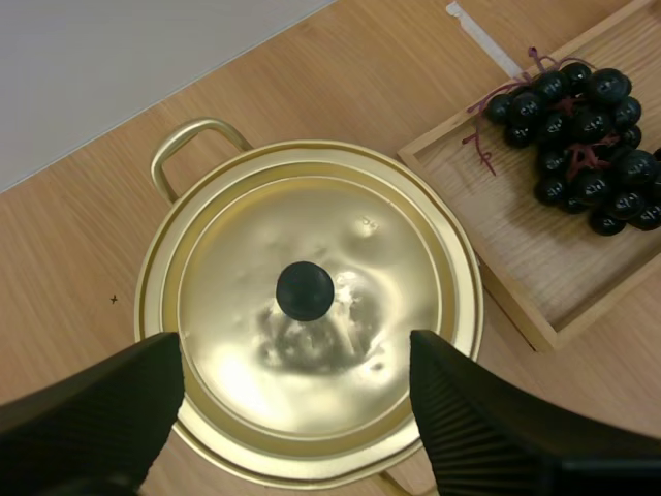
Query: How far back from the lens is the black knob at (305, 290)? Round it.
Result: 0.17 metres.
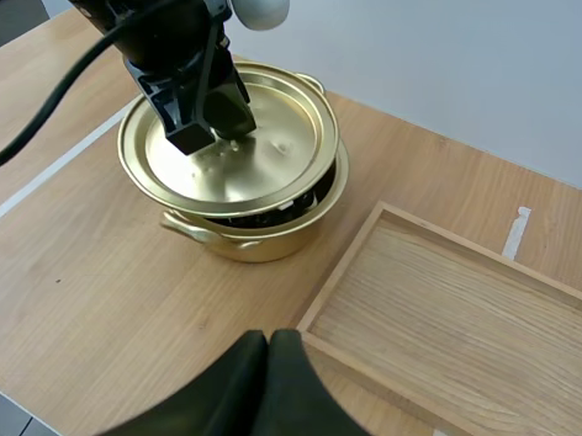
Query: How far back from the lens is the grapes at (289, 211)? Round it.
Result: 0.38 metres.
